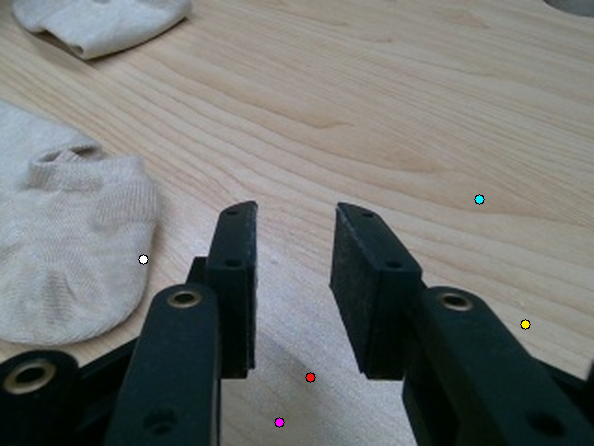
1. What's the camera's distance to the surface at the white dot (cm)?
13.9 centimeters
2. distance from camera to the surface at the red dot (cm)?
12.3 centimeters
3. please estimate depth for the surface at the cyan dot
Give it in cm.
17.9 centimeters
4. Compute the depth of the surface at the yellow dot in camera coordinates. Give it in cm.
14.4 centimeters
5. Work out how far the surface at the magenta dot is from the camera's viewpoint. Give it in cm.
11.4 centimeters
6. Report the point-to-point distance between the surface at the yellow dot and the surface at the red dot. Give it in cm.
7.8 centimeters
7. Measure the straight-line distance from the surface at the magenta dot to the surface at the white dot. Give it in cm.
7.1 centimeters
